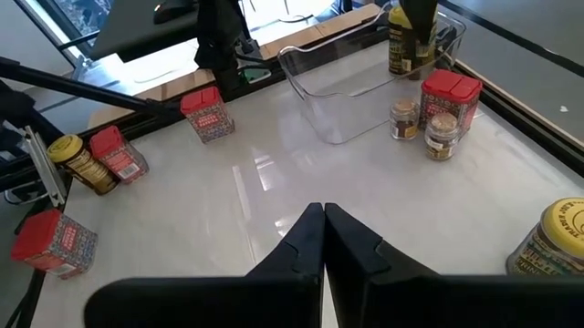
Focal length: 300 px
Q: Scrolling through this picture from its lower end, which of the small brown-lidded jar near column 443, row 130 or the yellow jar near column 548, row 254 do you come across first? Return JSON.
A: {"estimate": "the yellow jar"}
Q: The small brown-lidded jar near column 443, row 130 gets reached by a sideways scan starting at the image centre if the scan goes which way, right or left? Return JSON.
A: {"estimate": "right"}
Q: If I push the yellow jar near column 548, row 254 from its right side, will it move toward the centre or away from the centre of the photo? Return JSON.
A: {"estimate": "toward the centre"}
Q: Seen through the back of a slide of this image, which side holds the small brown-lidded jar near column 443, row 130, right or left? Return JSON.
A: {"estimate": "left"}
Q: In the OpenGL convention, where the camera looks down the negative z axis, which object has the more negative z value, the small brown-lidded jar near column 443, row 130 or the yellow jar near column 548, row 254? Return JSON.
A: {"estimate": "the small brown-lidded jar"}
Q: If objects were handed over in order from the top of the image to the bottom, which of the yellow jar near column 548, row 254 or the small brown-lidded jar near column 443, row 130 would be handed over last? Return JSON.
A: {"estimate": "the yellow jar"}
